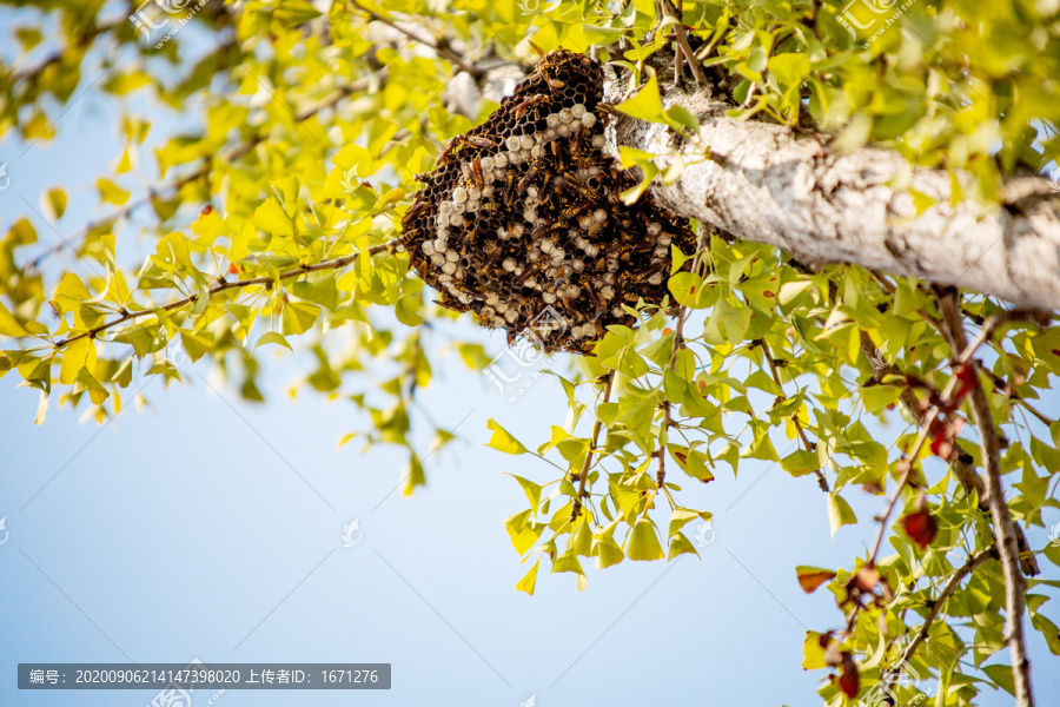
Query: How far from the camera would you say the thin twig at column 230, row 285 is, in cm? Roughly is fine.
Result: 49 cm.
